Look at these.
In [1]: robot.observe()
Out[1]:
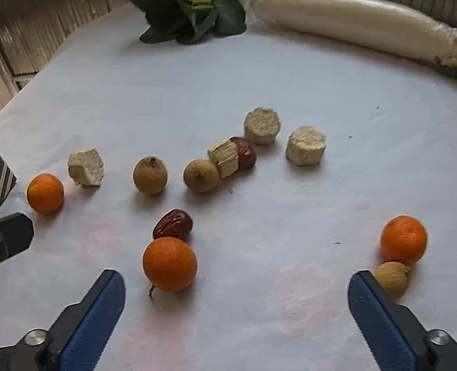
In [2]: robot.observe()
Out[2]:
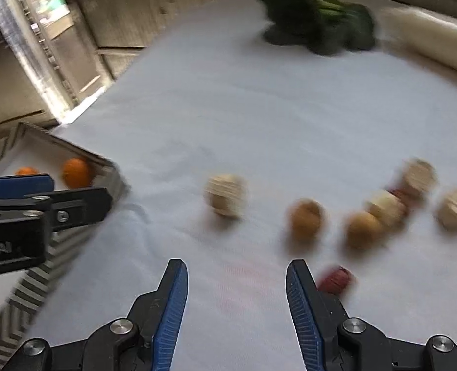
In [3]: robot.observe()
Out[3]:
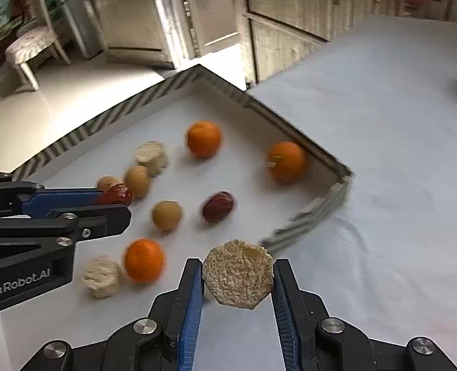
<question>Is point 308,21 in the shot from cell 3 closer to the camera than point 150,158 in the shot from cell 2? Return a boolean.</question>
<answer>false</answer>
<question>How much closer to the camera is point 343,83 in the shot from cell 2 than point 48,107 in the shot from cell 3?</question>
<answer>170.8 centimetres</answer>
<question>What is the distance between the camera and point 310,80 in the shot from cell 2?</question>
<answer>31.3 centimetres</answer>
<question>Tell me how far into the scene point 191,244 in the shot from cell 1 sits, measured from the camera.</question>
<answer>19.6 centimetres</answer>
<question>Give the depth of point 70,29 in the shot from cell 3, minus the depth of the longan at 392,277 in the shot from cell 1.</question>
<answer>201.0 centimetres</answer>
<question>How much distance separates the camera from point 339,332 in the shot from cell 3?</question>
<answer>7.2 centimetres</answer>
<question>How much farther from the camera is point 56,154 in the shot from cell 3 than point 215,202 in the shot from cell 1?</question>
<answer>7.9 centimetres</answer>
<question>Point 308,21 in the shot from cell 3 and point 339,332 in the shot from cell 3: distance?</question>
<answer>94.2 centimetres</answer>
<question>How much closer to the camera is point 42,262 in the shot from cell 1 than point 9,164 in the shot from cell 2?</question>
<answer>14.2 centimetres</answer>
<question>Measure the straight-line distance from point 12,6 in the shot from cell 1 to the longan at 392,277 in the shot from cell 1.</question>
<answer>114.5 centimetres</answer>
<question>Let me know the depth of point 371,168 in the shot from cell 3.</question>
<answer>24.8 centimetres</answer>
